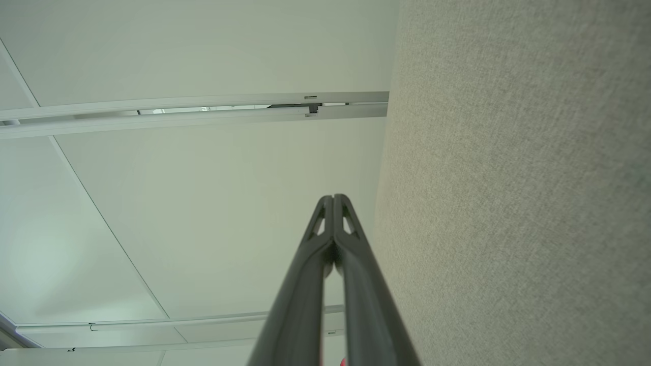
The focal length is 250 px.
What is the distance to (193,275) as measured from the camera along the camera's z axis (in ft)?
3.544

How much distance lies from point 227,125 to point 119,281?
3.060 ft

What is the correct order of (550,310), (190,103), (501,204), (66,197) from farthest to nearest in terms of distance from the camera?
(66,197) → (190,103) → (501,204) → (550,310)

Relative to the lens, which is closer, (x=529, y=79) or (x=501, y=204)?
(x=529, y=79)

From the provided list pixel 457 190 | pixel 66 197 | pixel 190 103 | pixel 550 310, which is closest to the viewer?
pixel 550 310

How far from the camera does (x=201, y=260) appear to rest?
3.383 feet

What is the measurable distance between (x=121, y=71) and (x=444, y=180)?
0.827 meters

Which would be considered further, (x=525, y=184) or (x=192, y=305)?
(x=192, y=305)

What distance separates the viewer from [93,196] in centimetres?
84.3

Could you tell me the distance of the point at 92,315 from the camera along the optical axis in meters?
1.209

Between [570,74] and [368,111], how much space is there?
2.090ft

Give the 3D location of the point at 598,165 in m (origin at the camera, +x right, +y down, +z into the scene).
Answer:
(0.127, -0.007, 0.111)

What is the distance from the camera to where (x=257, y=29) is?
0.616 meters

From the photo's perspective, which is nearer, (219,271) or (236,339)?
(219,271)

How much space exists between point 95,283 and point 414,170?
1453 mm

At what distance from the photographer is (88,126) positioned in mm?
710

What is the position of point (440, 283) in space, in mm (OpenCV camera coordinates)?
(116, 103, 251)

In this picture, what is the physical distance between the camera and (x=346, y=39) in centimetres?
64.0

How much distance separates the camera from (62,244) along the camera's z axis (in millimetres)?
947

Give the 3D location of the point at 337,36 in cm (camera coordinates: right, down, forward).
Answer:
(3.1, -37.0, 63.5)

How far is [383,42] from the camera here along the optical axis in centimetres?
64.9

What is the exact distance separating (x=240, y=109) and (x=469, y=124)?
654 mm

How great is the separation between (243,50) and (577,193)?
2.321 feet
